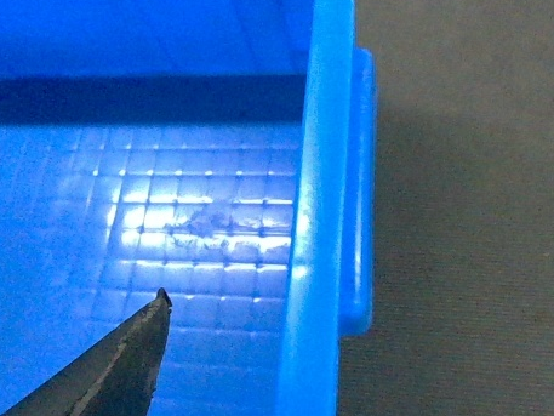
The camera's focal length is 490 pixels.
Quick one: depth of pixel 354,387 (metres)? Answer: about 0.280 m
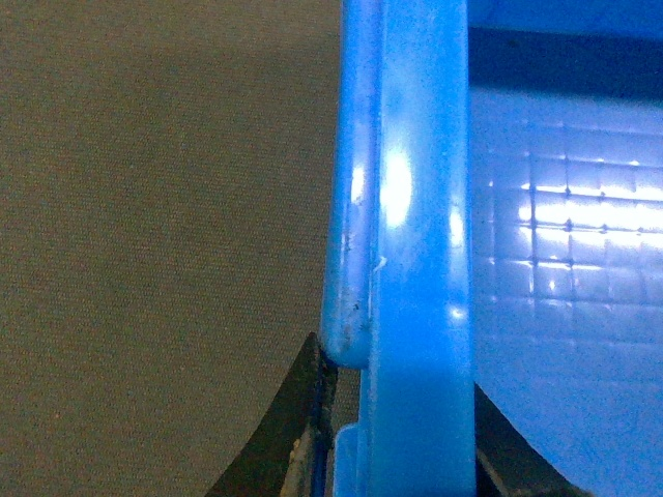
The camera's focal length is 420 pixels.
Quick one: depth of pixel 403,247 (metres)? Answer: about 0.065 m
